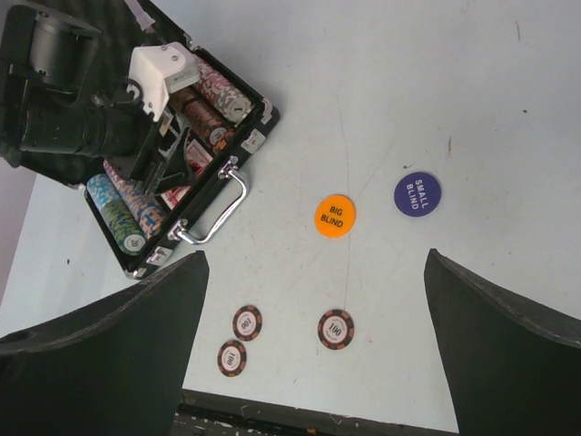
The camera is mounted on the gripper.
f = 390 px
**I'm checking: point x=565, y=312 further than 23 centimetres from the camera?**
Yes.

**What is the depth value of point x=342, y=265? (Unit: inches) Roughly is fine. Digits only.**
16

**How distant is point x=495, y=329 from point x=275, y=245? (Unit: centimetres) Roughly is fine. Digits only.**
38

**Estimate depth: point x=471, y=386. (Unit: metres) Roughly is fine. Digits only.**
0.10

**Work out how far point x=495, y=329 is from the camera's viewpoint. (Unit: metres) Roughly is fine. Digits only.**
0.09

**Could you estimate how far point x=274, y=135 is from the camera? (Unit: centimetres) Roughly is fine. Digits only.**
52

